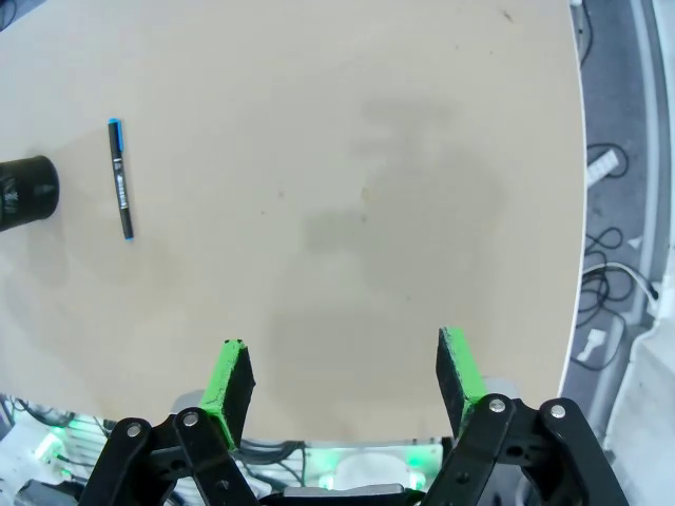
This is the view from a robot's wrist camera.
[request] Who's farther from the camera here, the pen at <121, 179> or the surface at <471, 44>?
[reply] pen at <121, 179>
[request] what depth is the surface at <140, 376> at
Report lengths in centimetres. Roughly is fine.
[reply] 42
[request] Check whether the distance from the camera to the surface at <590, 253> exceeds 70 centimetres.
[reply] Yes.
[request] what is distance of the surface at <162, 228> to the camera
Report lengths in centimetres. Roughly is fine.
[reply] 37
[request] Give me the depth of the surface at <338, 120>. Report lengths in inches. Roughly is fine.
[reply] 13
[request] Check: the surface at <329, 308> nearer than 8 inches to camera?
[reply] No.
